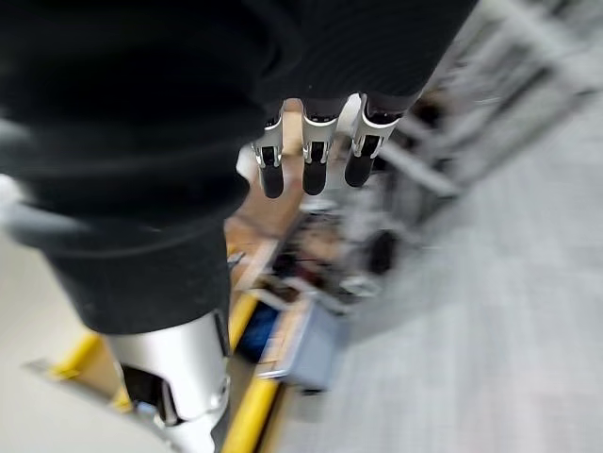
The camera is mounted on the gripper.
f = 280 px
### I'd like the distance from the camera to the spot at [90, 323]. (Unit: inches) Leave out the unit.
2.8

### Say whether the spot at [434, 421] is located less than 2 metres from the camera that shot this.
Yes

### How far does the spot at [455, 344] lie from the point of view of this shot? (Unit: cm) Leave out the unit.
89.0

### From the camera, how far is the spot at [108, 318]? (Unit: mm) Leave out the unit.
70

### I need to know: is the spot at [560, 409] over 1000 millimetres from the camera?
No

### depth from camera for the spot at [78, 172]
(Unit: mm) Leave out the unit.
45

